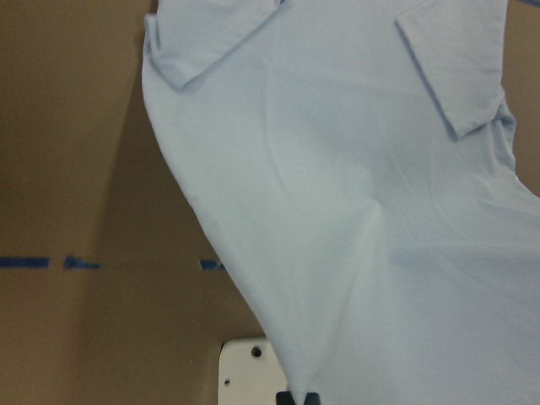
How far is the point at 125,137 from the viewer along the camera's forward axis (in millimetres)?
398

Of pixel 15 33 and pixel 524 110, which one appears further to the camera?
pixel 524 110

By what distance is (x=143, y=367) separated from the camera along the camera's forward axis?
40.2 centimetres

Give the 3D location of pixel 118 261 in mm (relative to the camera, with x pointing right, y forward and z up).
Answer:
(-153, 395, -58)

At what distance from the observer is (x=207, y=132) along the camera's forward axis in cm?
39.5

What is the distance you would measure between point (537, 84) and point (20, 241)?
0.678 meters

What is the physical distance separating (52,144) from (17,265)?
0.390ft

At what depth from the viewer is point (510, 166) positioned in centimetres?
53.8

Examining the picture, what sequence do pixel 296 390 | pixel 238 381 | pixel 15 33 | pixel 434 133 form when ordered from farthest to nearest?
pixel 434 133 → pixel 238 381 → pixel 15 33 → pixel 296 390

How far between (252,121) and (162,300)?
20.8 centimetres

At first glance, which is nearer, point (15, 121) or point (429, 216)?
point (15, 121)

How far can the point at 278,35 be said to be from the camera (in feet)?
1.428

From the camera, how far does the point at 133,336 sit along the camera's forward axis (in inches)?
15.71

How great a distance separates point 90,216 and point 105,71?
0.146 meters

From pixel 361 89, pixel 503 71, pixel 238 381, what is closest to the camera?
pixel 238 381

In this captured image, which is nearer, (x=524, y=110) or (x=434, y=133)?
(x=434, y=133)

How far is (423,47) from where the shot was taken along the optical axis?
497 millimetres

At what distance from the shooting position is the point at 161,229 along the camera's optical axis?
0.408 m

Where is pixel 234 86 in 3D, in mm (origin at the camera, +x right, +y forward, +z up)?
(-38, 414, 125)

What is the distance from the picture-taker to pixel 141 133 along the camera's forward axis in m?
0.402

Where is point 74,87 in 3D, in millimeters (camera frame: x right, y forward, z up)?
(-192, 384, 115)

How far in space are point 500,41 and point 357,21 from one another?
224 mm

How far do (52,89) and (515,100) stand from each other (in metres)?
0.576
